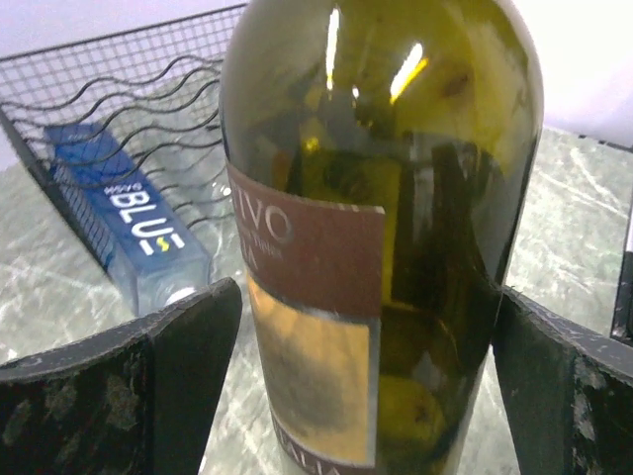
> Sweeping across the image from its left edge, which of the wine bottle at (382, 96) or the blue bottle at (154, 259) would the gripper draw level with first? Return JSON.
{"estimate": "the blue bottle"}
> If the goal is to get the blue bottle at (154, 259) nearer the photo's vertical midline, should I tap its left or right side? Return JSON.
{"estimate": "left"}
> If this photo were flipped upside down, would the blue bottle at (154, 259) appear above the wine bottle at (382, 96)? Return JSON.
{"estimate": "yes"}
